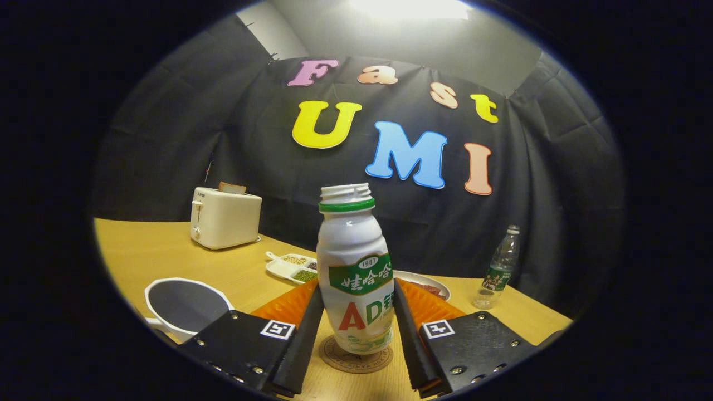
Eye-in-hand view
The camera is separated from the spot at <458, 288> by 43.2 centimetres.
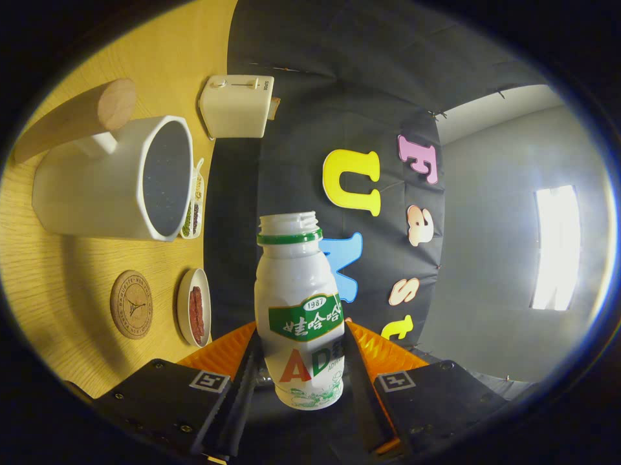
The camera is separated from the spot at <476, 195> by 165.7 centimetres.
